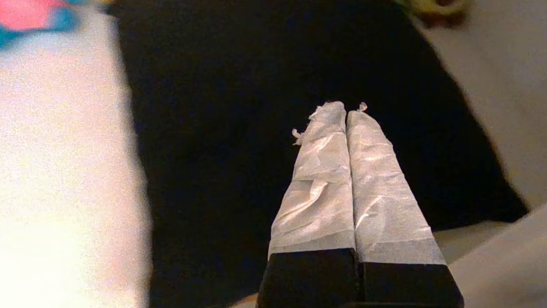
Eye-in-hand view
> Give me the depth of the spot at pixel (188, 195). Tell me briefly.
Depth: 36.9 cm.
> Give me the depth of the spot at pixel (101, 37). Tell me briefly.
Depth: 56.7 cm.
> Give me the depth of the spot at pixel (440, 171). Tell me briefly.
Depth: 43.8 cm.
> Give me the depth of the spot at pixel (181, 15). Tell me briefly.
Depth: 49.5 cm.
